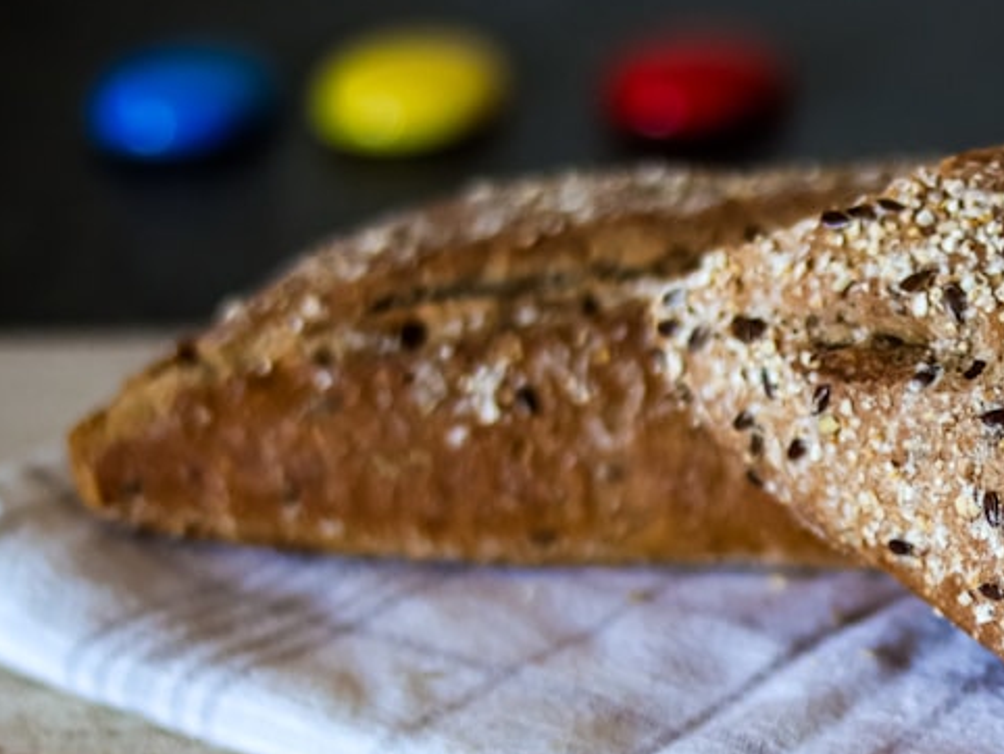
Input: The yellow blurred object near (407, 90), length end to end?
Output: 3.3 cm
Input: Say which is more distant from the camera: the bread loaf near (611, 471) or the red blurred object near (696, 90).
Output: the red blurred object
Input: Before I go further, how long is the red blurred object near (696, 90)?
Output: 3.0 cm
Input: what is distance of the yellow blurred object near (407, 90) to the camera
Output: 55.1 cm
